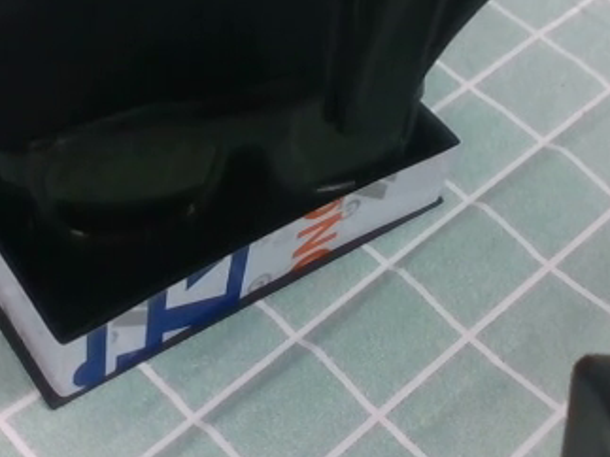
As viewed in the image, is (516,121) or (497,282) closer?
(497,282)

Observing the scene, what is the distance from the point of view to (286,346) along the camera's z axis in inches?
15.25

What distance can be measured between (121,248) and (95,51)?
0.063 meters

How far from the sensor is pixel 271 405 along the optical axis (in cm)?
37.2

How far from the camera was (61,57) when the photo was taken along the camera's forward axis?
350 millimetres

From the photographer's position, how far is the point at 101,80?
0.365 meters

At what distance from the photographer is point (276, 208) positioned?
1.237ft

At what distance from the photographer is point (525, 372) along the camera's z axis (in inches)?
15.62

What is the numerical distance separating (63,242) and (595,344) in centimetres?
18.9

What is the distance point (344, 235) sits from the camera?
0.406 m

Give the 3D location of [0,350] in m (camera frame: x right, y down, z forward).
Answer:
(-0.099, 0.040, 0.368)

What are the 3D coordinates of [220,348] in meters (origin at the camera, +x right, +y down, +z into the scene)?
(-0.028, 0.040, 0.382)

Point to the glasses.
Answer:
[125,170]

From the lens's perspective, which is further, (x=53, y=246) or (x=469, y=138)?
(x=469, y=138)

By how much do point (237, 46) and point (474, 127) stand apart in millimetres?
114

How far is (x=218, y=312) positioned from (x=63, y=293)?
65 mm

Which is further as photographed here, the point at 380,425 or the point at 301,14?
the point at 301,14

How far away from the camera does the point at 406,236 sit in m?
0.423
